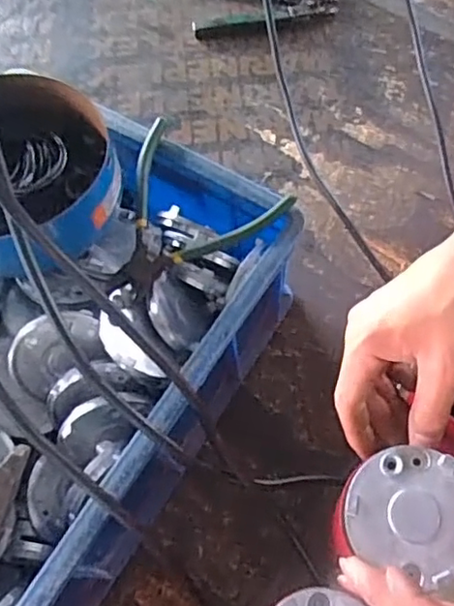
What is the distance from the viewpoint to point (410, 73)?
0.711 metres

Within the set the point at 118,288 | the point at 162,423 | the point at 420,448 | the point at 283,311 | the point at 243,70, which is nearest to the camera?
the point at 420,448

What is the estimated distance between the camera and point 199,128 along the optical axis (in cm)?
69.1

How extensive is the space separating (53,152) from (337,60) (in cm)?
41.4

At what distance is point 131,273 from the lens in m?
0.460

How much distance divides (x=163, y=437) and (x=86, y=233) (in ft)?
0.578

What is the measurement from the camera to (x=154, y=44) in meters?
0.754

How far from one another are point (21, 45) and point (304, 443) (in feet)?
1.899

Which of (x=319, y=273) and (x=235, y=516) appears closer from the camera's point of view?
(x=235, y=516)

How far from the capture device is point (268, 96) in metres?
0.706

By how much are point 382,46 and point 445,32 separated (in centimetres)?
9.3

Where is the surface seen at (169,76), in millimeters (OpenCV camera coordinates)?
(-67, -272, 730)

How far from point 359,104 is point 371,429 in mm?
454

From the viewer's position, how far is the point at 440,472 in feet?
1.100

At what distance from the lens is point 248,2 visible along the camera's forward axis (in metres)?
0.773

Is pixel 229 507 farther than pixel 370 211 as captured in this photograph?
No

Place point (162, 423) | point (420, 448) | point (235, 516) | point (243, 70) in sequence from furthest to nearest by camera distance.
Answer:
point (243, 70)
point (235, 516)
point (162, 423)
point (420, 448)

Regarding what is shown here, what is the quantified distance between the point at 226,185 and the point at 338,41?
0.381 metres

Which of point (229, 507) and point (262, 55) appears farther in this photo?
point (262, 55)

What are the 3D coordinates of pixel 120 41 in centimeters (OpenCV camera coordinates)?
(-12.9, -32.5, 75.6)

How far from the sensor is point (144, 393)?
0.447 meters

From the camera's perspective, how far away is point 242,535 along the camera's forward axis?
512mm

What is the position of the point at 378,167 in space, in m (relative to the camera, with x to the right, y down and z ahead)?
(0.170, -0.150, 0.652)
